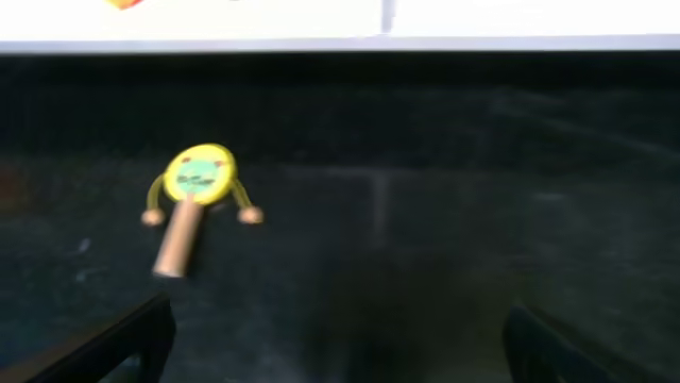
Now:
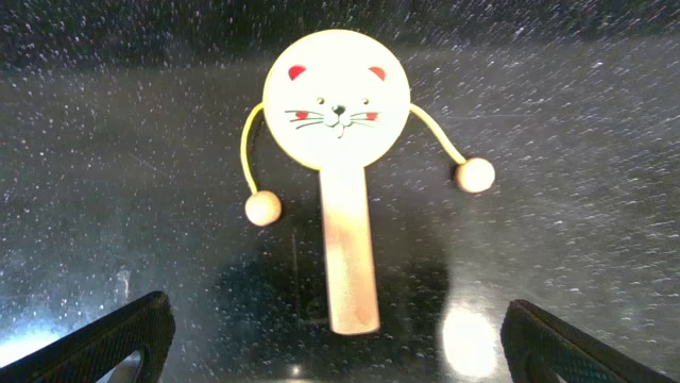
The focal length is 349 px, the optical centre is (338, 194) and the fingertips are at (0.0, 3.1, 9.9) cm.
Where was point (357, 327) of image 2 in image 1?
[166, 272]
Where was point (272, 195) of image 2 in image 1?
[162, 211]
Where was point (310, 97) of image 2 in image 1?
[186, 170]
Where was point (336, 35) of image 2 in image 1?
[211, 145]
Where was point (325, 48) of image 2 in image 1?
[203, 151]
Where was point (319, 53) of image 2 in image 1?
[199, 153]
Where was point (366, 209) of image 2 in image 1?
[192, 222]
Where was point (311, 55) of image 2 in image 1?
[195, 153]
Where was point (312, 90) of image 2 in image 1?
[190, 168]
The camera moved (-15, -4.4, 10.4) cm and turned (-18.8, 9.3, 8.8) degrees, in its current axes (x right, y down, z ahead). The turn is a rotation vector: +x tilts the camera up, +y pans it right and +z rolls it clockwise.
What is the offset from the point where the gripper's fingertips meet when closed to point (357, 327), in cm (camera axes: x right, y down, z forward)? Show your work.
Same point in image 1: (166, 272)
Lens distortion: small
With the camera's turn undone = (166, 272) rotated by (18.8, -9.3, -8.8) degrees = (102, 190)
Disparity in x = 102 - 357 = -255 px
Pixels from centre = 102 - 338 = -236 px
Depth = (focal length * move right - pixels from centre * move ahead) / disparity = (349 * (-15) - (-236) * 10.4) / (-255) = (-5235 - (-2454.4)) / (-255) = -2780.6 / (-255) = 10.9 cm
Right of the camera = (x - centre x) * depth / focal length = (357 - 338) * 10.9 / 349 = 0.6 cm
Down from the camera = (y - centre y) * depth / focal length = (327 - 194) * 10.9 / 349 = 4.2 cm
From the fingertips = (right, down, depth) - fingertips = (0.6, 4.2, 10.9) - (0.0, 3.1, 9.9) = (0.6, 1.1, 1.0) cm
Between the fingers? maybe
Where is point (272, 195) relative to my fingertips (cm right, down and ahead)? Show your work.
Same point in image 1: (162, 211)
Lens distortion: small
With the camera's turn undone = (162, 211) rotated by (18.8, -9.3, -8.8) degrees = (74, 126)
Disparity in x = 74 - 272 = -198 px
Pixels from centre = 74 - 338 = -264 px
Depth = (focal length * move right - pixels from centre * move ahead) / disparity = (349 * (-15) - (-264) * 10.4) / (-198) = (-5235 - (-2745.6)) / (-198) = -2489.4 / (-198) = 12.6 cm
Right of the camera = (x - centre x) * depth / focal length = (272 - 338) * 12.6 / 349 = -2.4 cm
Down from the camera = (y - centre y) * depth / focal length = (195 - 194) * 12.6 / 349 = 0.0 cm
From the fingertips = (right, down, depth) - fingertips = (-2.4, 0.0, 12.6) - (0.0, 3.1, 9.9) = (-2.4, -3.1, 2.7) cm
Between the fingers? no
